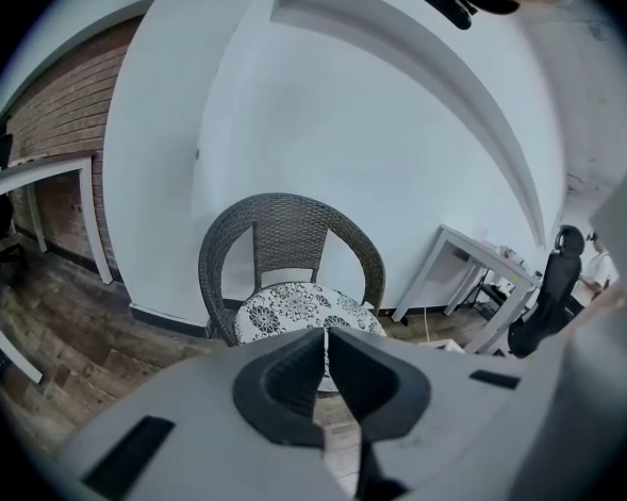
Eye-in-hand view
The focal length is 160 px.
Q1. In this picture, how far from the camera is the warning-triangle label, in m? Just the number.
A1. Not visible.

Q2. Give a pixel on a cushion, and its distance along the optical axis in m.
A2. <291, 309>, 0.474 metres

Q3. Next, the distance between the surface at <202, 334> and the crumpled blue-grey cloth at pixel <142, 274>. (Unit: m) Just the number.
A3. No crumpled blue-grey cloth in view.

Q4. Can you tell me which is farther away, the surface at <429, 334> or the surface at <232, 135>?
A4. surface at <429, 334>

